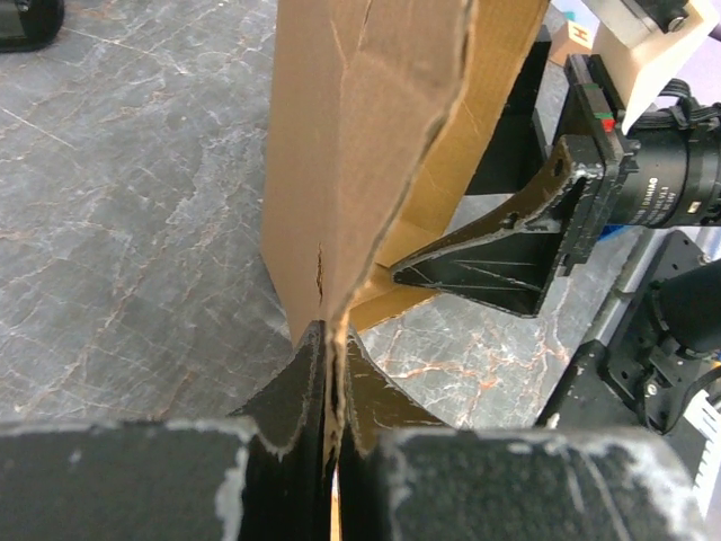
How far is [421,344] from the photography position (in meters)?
0.31

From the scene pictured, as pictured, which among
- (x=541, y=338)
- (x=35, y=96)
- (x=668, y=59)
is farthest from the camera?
(x=541, y=338)

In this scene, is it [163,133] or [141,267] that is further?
[163,133]

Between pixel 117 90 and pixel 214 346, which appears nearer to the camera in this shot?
pixel 214 346

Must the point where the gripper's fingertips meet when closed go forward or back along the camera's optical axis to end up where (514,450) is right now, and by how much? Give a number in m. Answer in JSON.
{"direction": "back", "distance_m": 0.116}

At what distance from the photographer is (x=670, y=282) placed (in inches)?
15.55

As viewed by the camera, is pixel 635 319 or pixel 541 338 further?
pixel 635 319

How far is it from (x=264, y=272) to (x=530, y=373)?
0.19m

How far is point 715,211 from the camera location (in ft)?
0.77

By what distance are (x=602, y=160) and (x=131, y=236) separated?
232mm

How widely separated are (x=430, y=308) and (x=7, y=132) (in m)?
0.27

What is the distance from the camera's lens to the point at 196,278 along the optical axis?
26.8 cm

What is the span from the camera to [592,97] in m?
0.21

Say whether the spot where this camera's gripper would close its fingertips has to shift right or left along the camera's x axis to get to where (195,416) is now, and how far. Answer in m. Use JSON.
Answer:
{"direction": "left", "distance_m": 0.074}

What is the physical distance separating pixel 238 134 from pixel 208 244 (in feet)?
0.28

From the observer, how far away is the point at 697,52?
54.4 centimetres

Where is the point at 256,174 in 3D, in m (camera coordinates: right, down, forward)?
(-0.067, -0.062, 0.311)

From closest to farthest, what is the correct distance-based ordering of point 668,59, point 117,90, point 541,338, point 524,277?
point 668,59, point 524,277, point 117,90, point 541,338

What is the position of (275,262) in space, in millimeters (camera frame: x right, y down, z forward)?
(-47, -5, 264)

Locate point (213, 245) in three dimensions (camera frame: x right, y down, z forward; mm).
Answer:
(-86, -15, 280)

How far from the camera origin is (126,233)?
26.1 cm

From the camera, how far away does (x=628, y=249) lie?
436mm

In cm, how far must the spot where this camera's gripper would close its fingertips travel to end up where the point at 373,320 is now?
12.4

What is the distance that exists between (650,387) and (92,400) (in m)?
0.36

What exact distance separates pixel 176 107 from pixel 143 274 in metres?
0.12

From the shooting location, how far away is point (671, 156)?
22.3 centimetres

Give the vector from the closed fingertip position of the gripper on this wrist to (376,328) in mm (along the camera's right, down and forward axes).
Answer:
(19, 17, 152)
